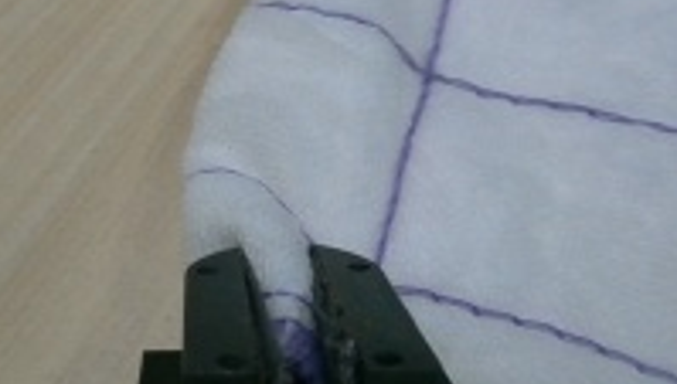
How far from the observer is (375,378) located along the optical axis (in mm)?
74

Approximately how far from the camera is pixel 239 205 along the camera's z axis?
117mm

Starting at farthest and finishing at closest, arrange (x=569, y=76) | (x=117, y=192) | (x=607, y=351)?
1. (x=569, y=76)
2. (x=117, y=192)
3. (x=607, y=351)

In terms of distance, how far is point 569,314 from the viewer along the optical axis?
0.116 metres

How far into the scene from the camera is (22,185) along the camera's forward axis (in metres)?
0.134

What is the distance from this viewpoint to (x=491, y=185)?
0.135 meters

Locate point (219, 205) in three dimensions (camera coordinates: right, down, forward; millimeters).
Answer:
(-19, 2, 117)

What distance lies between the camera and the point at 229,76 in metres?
0.141

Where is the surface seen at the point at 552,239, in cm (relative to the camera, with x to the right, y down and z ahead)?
(3.4, 0.8, 12.6)

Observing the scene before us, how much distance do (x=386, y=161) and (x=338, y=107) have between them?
0.046ft

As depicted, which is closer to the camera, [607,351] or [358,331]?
[358,331]

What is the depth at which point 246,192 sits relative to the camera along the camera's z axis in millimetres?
120

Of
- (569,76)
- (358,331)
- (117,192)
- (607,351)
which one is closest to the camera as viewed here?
(358,331)

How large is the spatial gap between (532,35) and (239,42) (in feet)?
0.205

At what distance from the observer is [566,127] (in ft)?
0.483

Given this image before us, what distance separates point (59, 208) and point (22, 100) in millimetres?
28

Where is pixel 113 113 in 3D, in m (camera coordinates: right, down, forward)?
(-0.045, -0.016, 0.145)

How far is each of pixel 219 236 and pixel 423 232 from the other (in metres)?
0.035

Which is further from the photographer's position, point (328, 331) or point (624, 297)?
point (624, 297)

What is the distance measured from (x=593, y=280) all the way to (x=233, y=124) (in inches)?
2.53

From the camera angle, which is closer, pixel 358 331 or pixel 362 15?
pixel 358 331

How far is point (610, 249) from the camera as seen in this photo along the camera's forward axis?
0.410ft

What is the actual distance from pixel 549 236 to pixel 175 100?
0.245 ft
